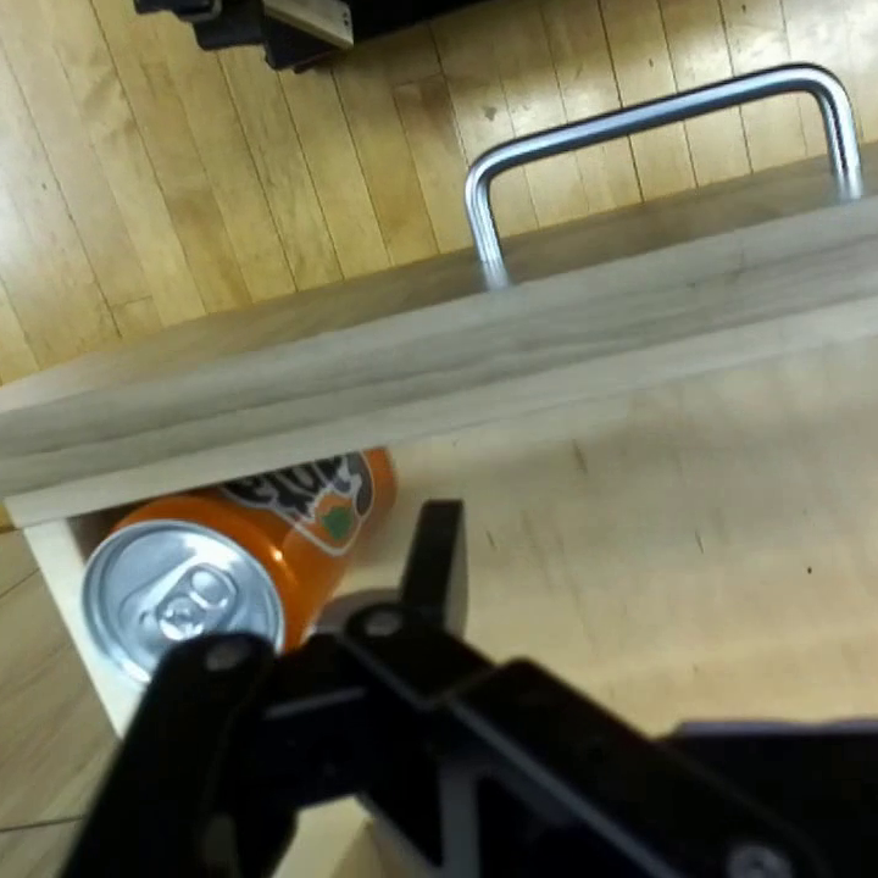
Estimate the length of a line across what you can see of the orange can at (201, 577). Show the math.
Physical span ≈ 7.4 cm
Edges: (85, 605), (357, 541)
Span in pixels = √((357 - 85)² + (605 - 541)²) = 279 px
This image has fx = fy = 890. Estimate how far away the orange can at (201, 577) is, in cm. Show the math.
Distance = focal length · physical span / span in pixels = 890 · 7.4 / 279 = 23.6 cm
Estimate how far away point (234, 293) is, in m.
1.033
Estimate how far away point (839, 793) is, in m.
0.085
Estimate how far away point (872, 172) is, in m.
0.218
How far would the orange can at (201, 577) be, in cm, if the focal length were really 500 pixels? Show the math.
Distance = focal length · physical span / span in pixels = 500 · 7.4 / 279 = 13.3 cm
